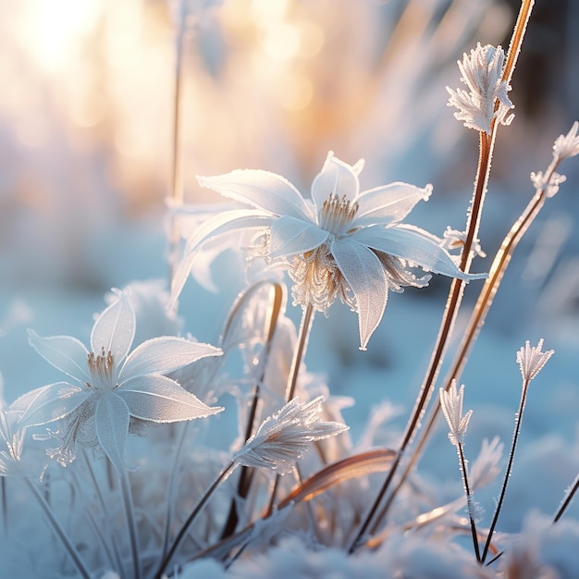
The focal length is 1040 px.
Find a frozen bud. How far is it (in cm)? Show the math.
Pixel: (287, 436)
Endpoints: (239, 463), (338, 422)
Apparent size = √((338 − 239)² + (463 − 422)²) = 107 px
Actual size ≈ 2.2 cm
Depth = focal length × actual size / apparent size = 1040 × 2.2 / 107 = 21.4 cm
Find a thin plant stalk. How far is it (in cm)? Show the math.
Pixel: (479, 316)
Endpoints: (388, 505), (554, 164)
Apparent size = √((554 − 388)² + (505 − 164)²) = 379 px
Actual size ≈ 8.9 cm
Depth = focal length × actual size / apparent size = 1040 × 8.9 / 379 = 24.4 cm
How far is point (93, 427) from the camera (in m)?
0.21
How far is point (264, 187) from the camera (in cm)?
23.1
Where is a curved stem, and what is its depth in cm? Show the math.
Pixel: (509, 467)
Endpoints: (483, 561), (527, 380)
Apparent size = √((527 − 483)² + (561 − 380)²) = 186 px
Actual size ≈ 4.1 cm
Depth = focal length × actual size / apparent size = 1040 × 4.1 / 186 = 22.9 cm
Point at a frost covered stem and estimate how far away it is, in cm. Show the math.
Pixel: (437, 347)
Endpoints: (352, 550), (489, 140)
Apparent size = √((489 − 352)² + (550 − 140)²) = 432 px
Actual size ≈ 9.8 cm
Depth = focal length × actual size / apparent size = 1040 × 9.8 / 432 = 23.6 cm
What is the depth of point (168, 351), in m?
0.22
